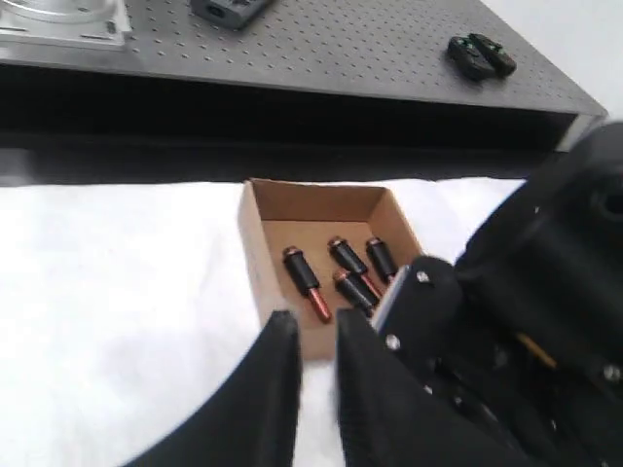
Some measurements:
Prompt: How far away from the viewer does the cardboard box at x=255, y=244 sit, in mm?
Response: 398

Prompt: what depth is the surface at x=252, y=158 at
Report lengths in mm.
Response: 554

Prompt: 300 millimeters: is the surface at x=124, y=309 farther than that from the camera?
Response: yes

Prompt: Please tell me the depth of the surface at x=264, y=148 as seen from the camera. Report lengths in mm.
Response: 578

